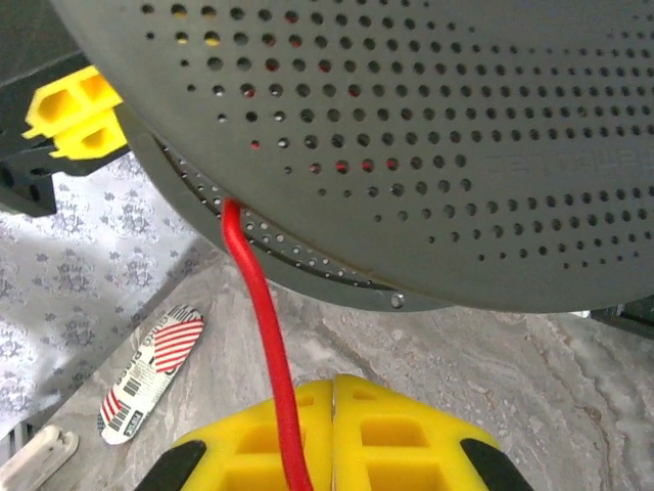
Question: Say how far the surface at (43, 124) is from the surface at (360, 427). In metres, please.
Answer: 0.109

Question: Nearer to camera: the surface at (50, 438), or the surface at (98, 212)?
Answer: surface at (50, 438)

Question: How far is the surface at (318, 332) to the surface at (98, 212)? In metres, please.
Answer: 0.376

